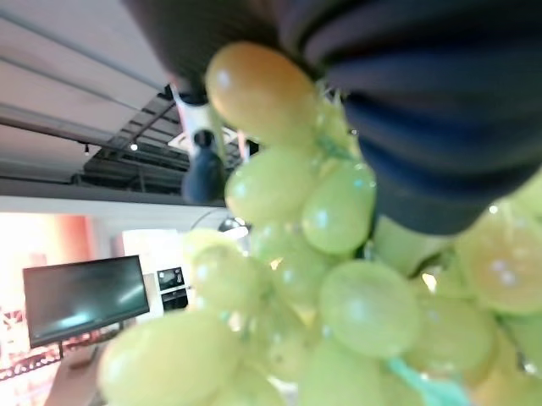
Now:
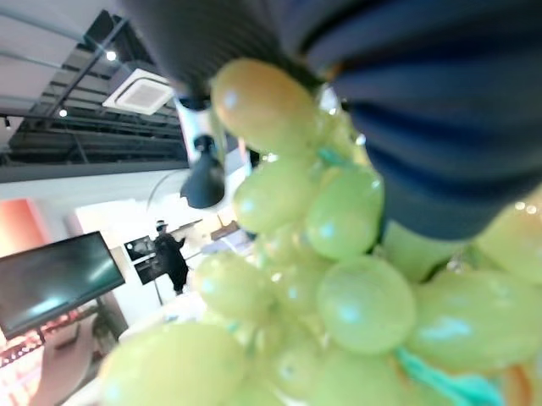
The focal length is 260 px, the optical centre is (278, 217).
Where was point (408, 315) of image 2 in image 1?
moved
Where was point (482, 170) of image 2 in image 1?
on the gripper
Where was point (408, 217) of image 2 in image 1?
on the gripper
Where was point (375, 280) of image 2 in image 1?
moved
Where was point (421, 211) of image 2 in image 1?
on the gripper
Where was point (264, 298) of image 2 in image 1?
moved
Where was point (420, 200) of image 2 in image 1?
on the gripper
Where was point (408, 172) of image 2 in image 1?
on the gripper
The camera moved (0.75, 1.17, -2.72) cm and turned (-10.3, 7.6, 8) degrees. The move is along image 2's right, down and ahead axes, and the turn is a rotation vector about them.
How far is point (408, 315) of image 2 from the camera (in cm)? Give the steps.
Same point in image 1: it moved, so can't triangulate
Depth by eye ≈ 7.3 cm
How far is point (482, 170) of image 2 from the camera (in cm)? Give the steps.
Same point in image 1: it moves with the camera, so can't triangulate
Depth by eye ≈ 4.9 cm
